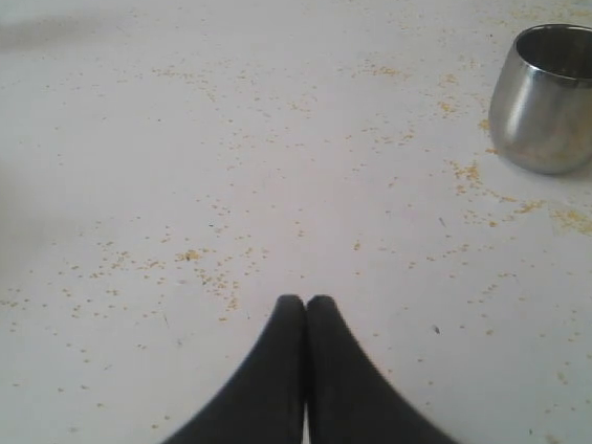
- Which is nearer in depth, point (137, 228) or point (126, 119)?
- Point (137, 228).
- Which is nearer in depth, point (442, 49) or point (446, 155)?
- Point (446, 155).
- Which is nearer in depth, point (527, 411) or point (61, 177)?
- Point (527, 411).
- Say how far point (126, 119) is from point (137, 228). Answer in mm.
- Approximately 129 millimeters.
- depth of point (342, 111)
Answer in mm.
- Approximately 405 millimeters.
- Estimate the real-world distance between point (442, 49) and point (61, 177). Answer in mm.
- Approximately 337 millimeters.
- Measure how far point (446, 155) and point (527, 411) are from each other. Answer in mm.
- Approximately 182 millimeters.
